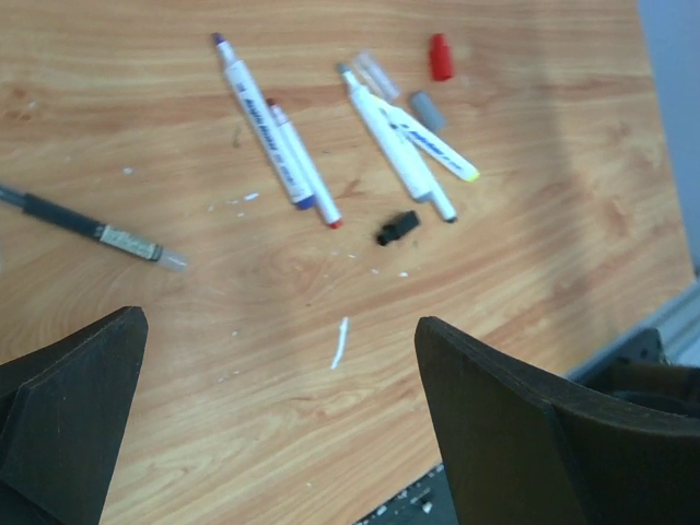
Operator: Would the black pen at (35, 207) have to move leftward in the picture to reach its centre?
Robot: no
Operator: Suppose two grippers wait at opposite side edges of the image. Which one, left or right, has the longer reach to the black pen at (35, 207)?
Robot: right
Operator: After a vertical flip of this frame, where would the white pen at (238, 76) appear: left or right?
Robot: left
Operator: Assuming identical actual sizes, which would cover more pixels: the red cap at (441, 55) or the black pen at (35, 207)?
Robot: the black pen
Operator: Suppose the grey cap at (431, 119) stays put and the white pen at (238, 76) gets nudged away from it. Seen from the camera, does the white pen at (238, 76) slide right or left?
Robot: left
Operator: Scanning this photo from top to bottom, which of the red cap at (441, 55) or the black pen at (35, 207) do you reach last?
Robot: the black pen
